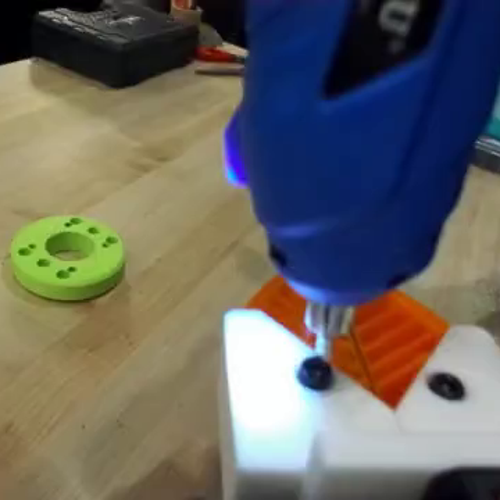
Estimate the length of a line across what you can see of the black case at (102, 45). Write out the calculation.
True span ≈ 26.2 cm
Edges: (32, 45), (196, 45)
Span in the image = 196 - 32 = 164 px
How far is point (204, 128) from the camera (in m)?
0.670
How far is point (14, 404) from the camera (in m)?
0.305
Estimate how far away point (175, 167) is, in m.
0.570
